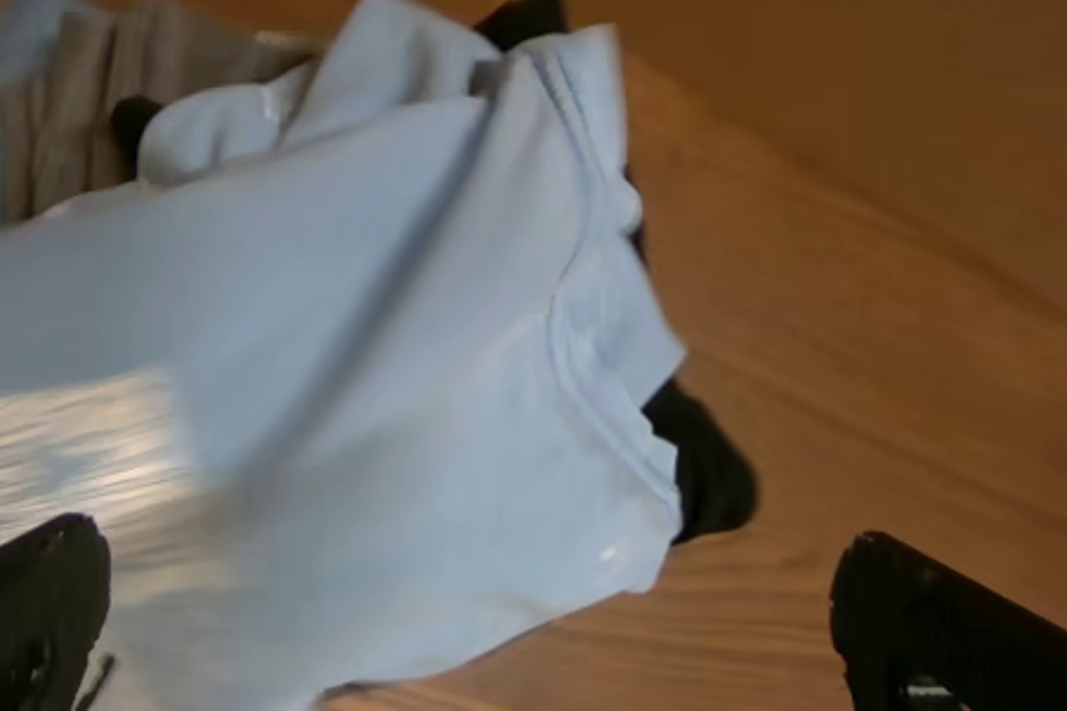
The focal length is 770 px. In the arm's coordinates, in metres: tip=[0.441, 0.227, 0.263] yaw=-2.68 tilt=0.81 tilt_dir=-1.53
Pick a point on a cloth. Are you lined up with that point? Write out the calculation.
Cloth: at (324, 395)
Spot straight below the gripper: (281, 520)
Error right in the picture: about 0.009 m
Error up in the picture: about 0.037 m
Picture right, in the arm's axes = (cos(yaw), sin(yaw)) = (cos(-2.68), sin(-2.68)) = (-0.895, -0.445)
Picture up, in the arm's axes = (-sin(yaw), cos(yaw)) = (0.445, -0.895)
Move = error right * picture right + error up * picture up = 0.009 * (-0.895, -0.445) + 0.037 * (0.445, -0.895) = (0.008, -0.037) m
Target = tip + move = (0.441, 0.227) + (0.008, -0.037) = (0.449, 0.190) m
Length of the move = sqrt(0.008^2 + (-0.037)^2) = 0.038 m
Lined up (within 0.02 m)? 0.038 >= 0.02, so no
